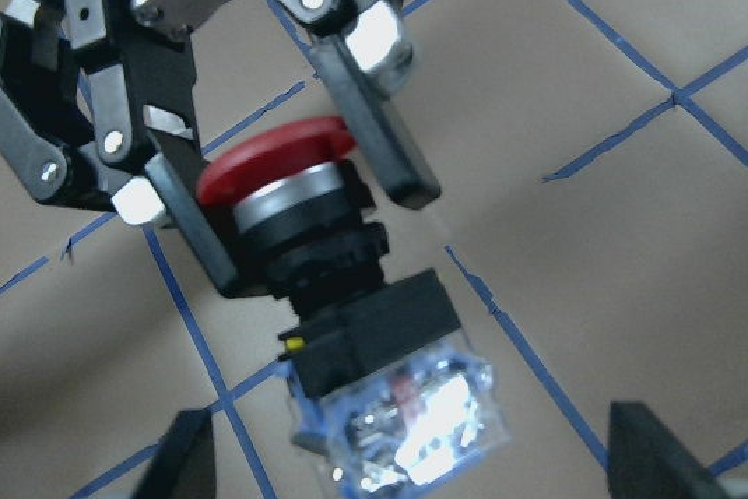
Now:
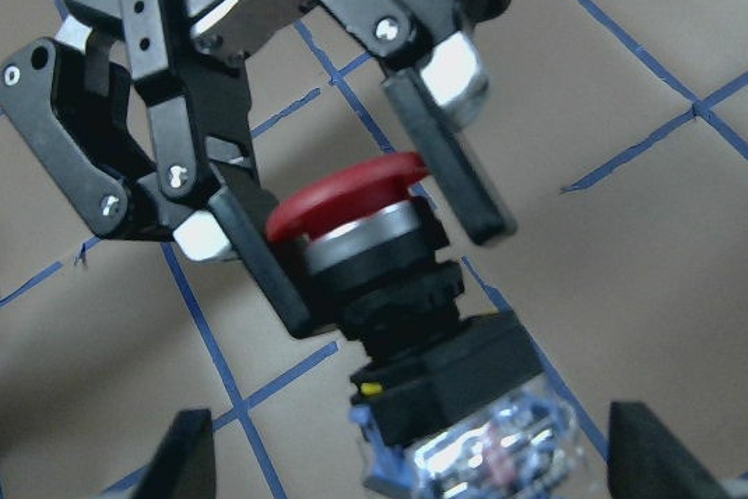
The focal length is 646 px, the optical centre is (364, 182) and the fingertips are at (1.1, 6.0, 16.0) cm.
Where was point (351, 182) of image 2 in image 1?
[276, 142]
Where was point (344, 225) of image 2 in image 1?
[269, 185]
